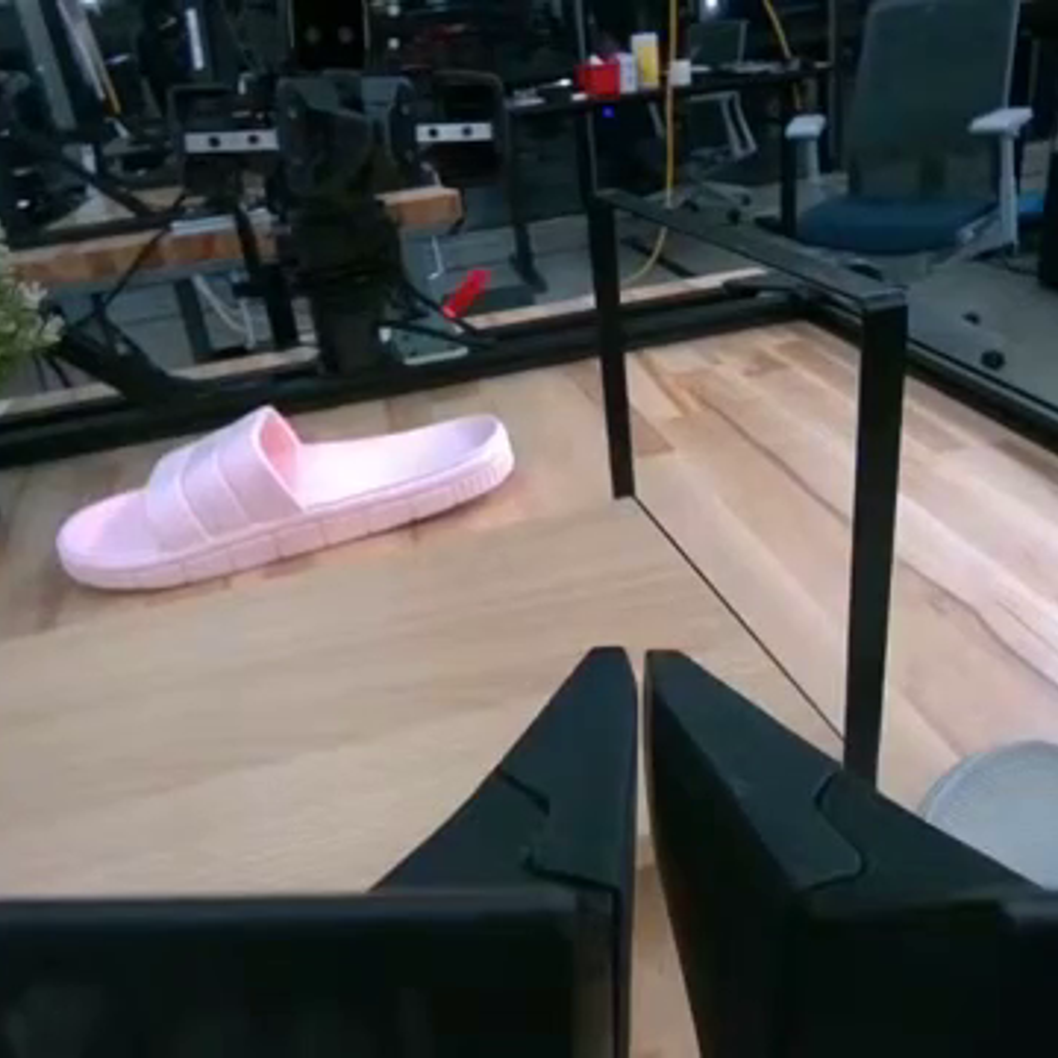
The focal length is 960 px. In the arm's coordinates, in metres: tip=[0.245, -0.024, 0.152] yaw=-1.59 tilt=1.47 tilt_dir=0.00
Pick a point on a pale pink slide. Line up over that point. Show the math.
Pale pink slide: pixel (257, 498)
Where the gripper would land: below the picture
Offset right in the picture ≈ -0.190 m
Offset up in the picture ≈ 0.360 m
Picture right, in the arm's axes = (cos(yaw), sin(yaw)) = (cos(-1.59), sin(-1.59)) = (-0.019, -1.000)
Picture up, in the arm's axes = (-sin(yaw), cos(yaw)) = (1.000, -0.019)
Move = offset right · picture right + offset up · picture up = -0.190 · (-0.019, -1.000) + 0.360 · (1.000, -0.019) = (0.364, 0.183) m
Target = tip + move = (0.245, -0.024) + (0.364, 0.183) = (0.609, 0.159) m
Length of the move = √(0.364² + 0.183²) = 0.407 m
Already lined up (within 0.02 m)? 0.407 ≥ 0.02, so no
